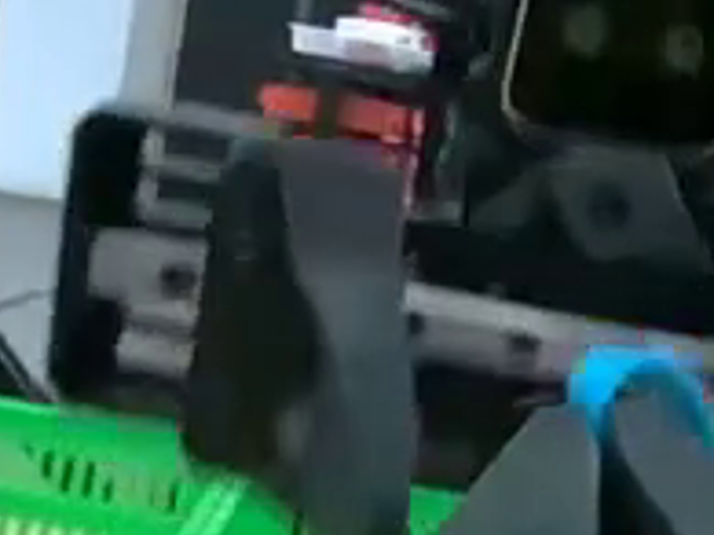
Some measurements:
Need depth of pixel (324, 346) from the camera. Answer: approximately 6.5 inches
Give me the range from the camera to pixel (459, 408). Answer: approximately 8.2 inches
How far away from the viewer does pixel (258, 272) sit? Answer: approximately 7.2 inches
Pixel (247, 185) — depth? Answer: approximately 7.3 inches
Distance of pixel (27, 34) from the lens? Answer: approximately 202.2 inches
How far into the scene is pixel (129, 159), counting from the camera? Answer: approximately 7.9 inches
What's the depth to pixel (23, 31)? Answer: approximately 202.3 inches
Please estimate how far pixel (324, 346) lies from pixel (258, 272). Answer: approximately 0.9 inches
